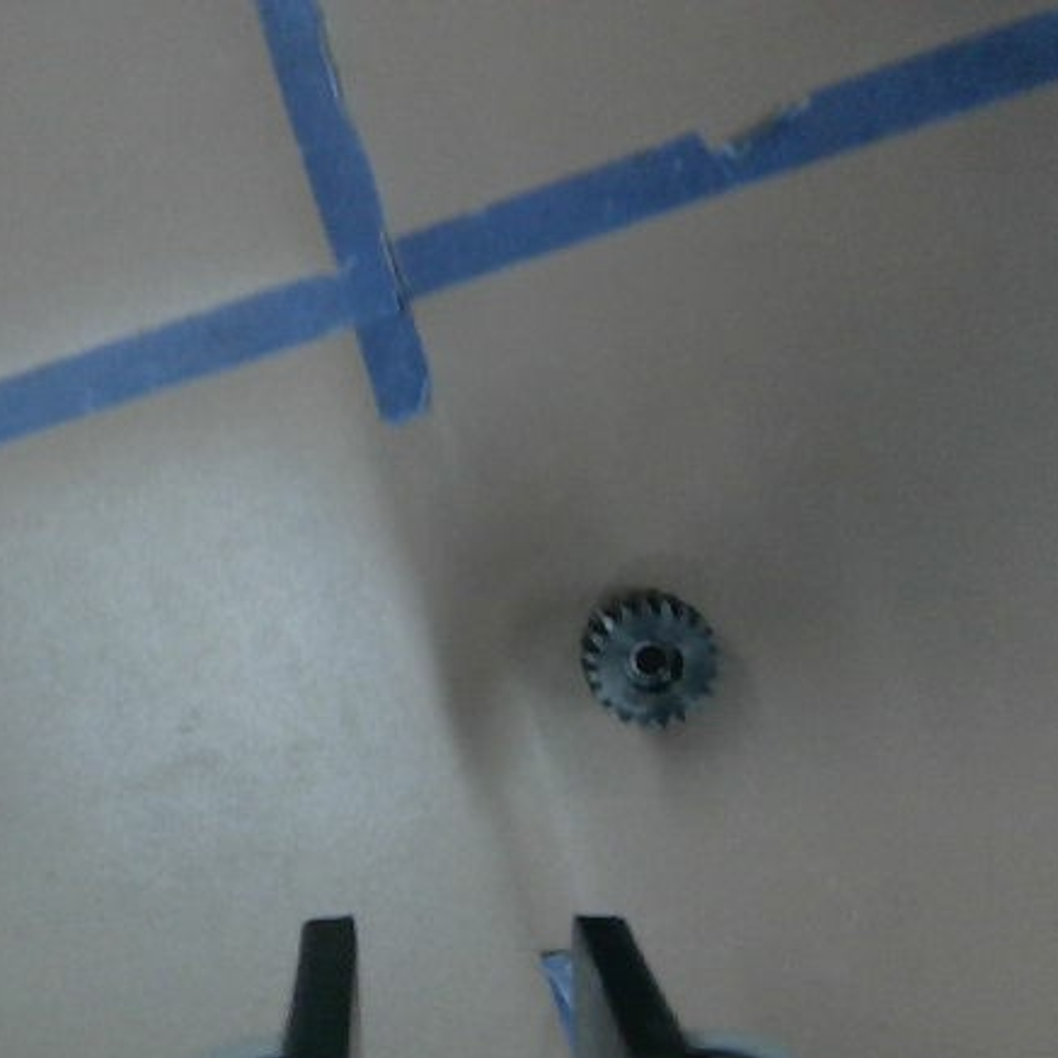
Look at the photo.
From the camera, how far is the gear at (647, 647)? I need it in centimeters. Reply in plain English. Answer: Looks like 18.9 cm.
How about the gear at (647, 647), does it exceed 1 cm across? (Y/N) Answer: Y
